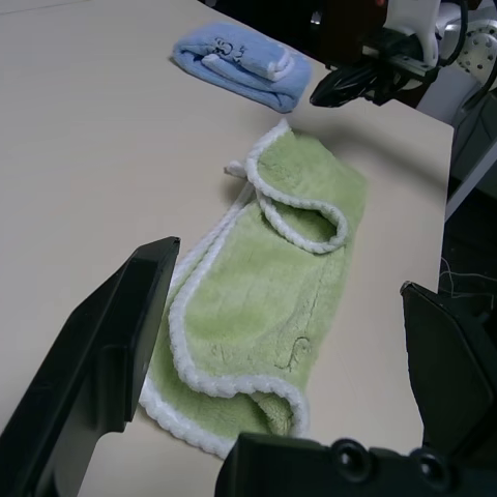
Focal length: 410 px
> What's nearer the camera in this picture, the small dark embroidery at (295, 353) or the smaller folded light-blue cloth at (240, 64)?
the small dark embroidery
